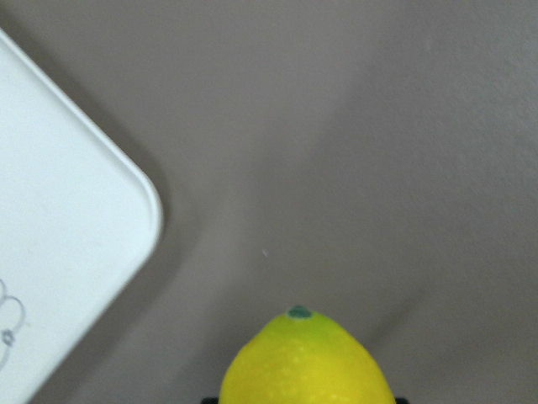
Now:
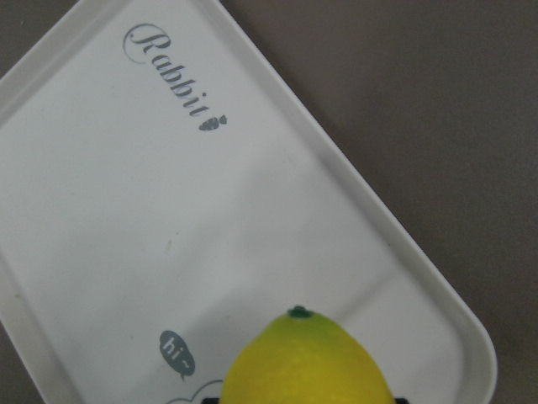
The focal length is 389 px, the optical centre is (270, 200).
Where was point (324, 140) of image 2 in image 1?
[24, 60]
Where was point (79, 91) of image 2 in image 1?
out of view
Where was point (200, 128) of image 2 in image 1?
out of view
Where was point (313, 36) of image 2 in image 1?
out of view
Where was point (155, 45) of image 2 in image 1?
out of view
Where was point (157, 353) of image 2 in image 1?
out of view
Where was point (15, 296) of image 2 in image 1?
out of view
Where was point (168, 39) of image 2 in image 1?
out of view
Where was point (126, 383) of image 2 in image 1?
out of view
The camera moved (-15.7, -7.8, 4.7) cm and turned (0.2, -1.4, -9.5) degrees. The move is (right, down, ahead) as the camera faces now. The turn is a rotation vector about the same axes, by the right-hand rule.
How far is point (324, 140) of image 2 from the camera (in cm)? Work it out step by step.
In image 1: (24, 60)
Lens distortion: small
Corrected for the turn = (24, 60) rotated by (-0.2, 1.4, 9.5) degrees = (63, 26)
Disparity in x = 63 - 324 = -261 px
Pixels from centre = 63 - 270 = -207 px
Depth = (focal length * move right - pixels from centre * move ahead) / disparity = (389 * (-15.7) - (-207) * 4.7) / (-261) = (-6107.3 - (-972.9)) / (-261) = -5134.4 / (-261) = 19.7 cm
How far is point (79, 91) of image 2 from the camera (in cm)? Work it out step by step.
In image 1: out of view, so can't triangulate
Depth ~ 24.5 cm
